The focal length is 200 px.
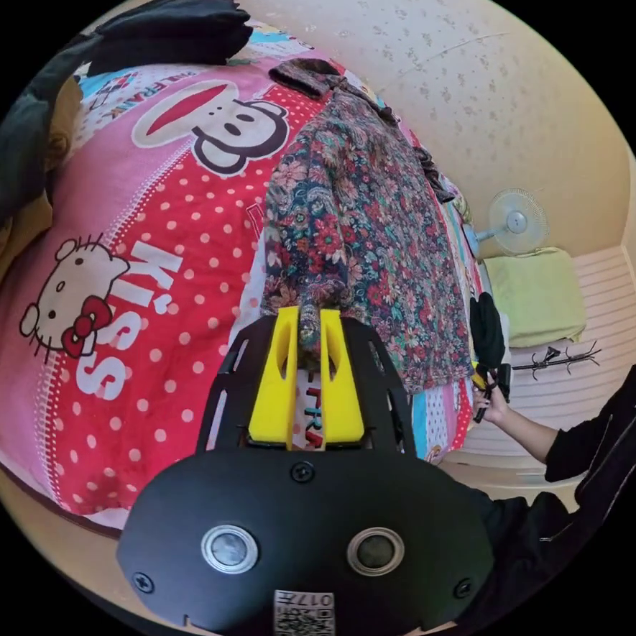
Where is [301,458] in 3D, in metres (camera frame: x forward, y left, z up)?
(0.049, 0.004, -0.040)

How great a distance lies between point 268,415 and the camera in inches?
2.63

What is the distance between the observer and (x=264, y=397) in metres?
0.07

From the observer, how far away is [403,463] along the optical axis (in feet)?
0.16

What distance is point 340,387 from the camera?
78 millimetres

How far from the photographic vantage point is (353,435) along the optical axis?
0.06 meters

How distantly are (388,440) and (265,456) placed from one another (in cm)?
4.1

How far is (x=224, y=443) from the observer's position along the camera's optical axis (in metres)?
0.06

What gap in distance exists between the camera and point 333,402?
7.3cm

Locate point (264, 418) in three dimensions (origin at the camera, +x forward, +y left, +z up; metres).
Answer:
(0.066, 0.019, -0.036)

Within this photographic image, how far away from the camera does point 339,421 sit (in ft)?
0.22

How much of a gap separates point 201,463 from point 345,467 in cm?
4.2

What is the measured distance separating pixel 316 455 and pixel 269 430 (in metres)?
0.02

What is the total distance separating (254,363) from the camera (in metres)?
0.09

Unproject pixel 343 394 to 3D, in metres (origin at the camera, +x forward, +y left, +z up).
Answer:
(0.076, -0.010, -0.030)
